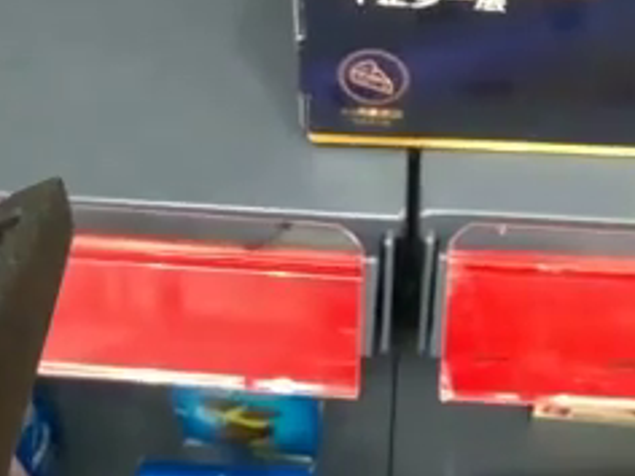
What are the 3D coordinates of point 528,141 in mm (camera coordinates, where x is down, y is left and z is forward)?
(-24, -53, 217)

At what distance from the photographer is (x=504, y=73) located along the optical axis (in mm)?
202

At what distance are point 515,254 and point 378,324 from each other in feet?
0.125

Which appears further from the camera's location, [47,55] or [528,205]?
[47,55]

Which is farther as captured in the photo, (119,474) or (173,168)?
(119,474)

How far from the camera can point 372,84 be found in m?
0.209

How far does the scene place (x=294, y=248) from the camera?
0.704 ft

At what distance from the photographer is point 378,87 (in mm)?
209

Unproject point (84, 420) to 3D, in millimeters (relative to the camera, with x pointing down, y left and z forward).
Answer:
(121, 153, 586)

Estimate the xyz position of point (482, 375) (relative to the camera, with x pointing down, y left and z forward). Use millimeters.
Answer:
(34, -42, 219)

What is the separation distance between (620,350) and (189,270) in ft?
0.351

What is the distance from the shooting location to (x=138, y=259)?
0.218 m

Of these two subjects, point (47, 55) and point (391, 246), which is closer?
point (391, 246)

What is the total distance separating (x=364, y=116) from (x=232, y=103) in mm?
42

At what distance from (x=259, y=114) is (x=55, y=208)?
4.86 inches

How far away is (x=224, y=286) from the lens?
0.713 feet

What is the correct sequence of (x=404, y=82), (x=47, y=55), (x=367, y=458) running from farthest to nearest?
(x=367, y=458) → (x=47, y=55) → (x=404, y=82)

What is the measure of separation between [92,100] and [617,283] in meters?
0.146

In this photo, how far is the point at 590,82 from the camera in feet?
0.657

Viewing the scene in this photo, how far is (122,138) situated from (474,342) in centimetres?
10.6

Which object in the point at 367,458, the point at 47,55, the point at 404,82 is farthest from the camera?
the point at 367,458

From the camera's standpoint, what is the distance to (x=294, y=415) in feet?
1.566

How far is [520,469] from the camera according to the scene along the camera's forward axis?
54.8 centimetres
